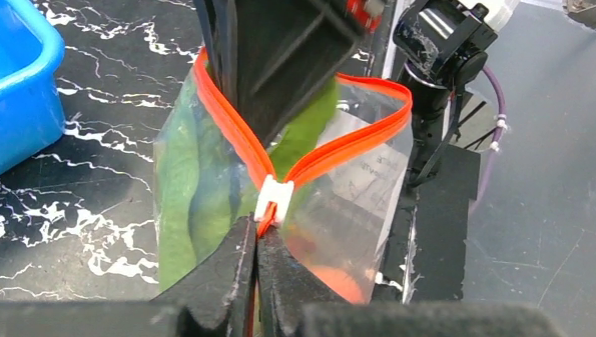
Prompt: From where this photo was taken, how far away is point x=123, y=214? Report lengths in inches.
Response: 16.6 in.

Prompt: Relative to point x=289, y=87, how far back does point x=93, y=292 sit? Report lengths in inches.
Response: 6.7 in.

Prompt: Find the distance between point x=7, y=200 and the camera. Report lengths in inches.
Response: 16.3 in.

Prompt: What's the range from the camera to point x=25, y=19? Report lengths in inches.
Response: 14.9 in.

